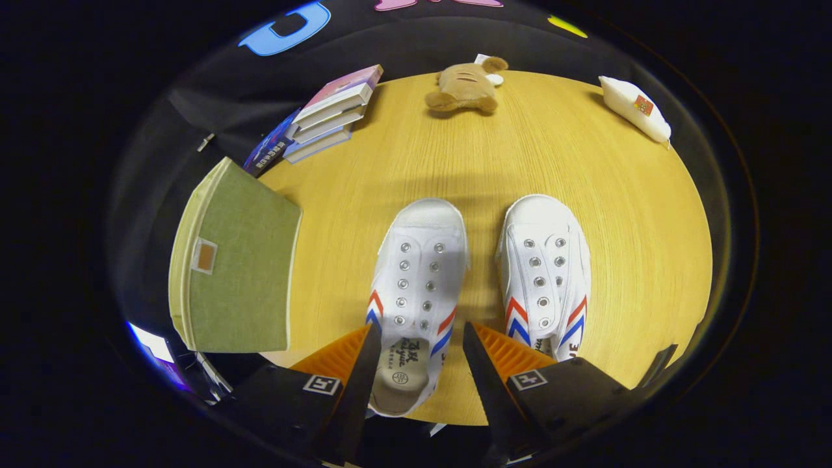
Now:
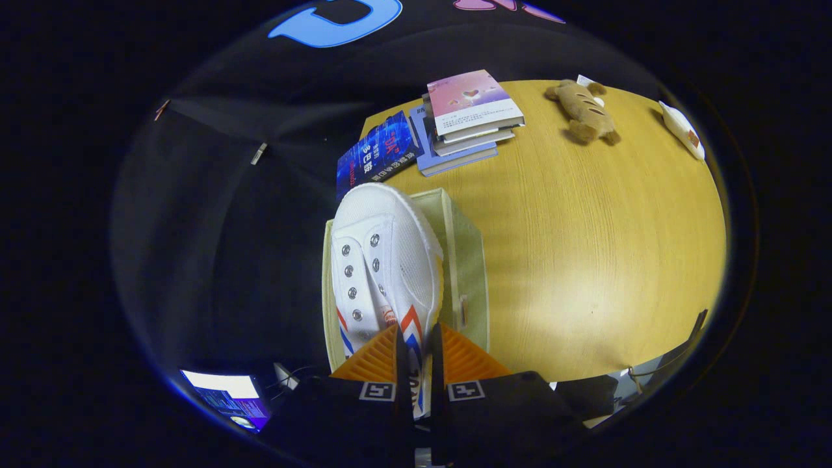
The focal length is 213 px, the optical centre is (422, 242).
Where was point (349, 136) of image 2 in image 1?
hidden
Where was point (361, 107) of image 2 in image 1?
[290, 106]
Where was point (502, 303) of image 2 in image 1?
[301, 287]
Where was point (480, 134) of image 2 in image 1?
[328, 118]
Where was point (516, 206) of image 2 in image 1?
[339, 185]
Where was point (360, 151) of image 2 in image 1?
[263, 142]
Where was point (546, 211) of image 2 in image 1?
[363, 188]
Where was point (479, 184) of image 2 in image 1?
[322, 167]
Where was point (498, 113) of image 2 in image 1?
[343, 96]
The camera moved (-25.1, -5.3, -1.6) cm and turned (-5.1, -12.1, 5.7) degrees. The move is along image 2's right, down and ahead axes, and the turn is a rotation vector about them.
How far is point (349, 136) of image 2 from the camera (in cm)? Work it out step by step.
Match in image 1: hidden, so can't triangulate
Estimated depth ~ 84.0 cm
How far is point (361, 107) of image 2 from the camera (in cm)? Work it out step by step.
Match in image 1: (290, 106)
Lens distortion: too large to triangulate
Estimated depth ~ 66.9 cm
